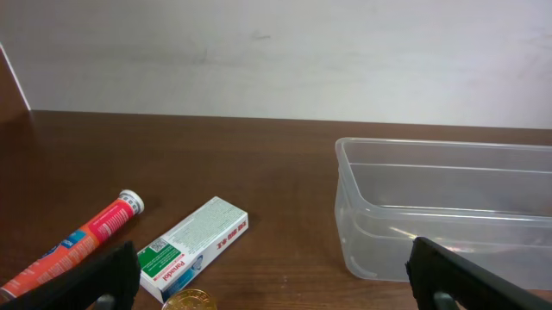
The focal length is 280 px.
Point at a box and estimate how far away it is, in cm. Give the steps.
Position in the image: (191, 245)
Opposite edges: (176, 225), (207, 265)
Size in pixels = sqrt((207 - 176)^2 + (265 - 225)^2) = 51 px
Real size: about 5.4 cm
Depth = focal length * real size / size in pixels = 280 * 5.4 / 51 = 29.6 cm
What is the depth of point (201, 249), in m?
0.276
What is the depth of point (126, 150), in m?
0.495
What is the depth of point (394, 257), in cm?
25.9
